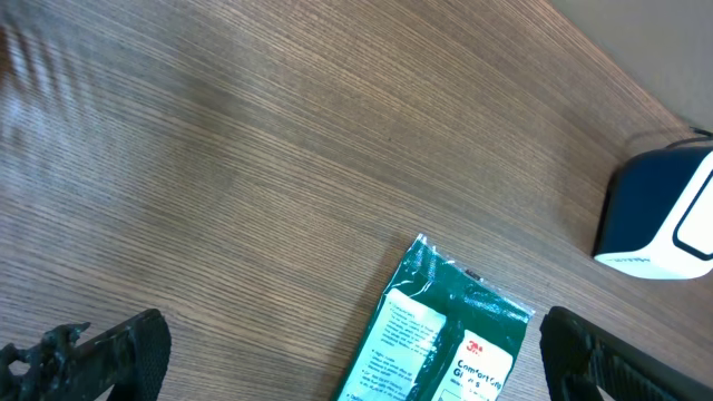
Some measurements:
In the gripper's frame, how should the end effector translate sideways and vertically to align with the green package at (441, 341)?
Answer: Shift 6.5 centimetres right and 14.4 centimetres down.
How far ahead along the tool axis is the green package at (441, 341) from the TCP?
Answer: 13.0 centimetres ahead.
